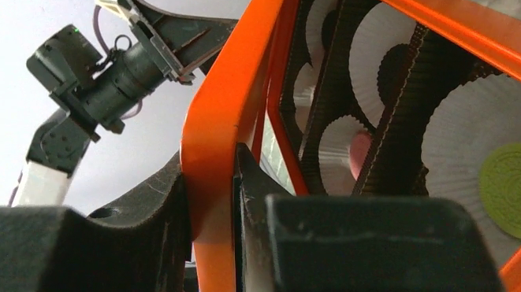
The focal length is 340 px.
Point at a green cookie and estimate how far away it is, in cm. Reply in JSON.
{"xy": [519, 177], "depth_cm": 16.0}
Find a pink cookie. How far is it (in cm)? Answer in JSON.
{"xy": [361, 143], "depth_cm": 30.0}
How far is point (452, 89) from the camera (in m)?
0.193
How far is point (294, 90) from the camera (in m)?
0.429
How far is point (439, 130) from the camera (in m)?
0.192
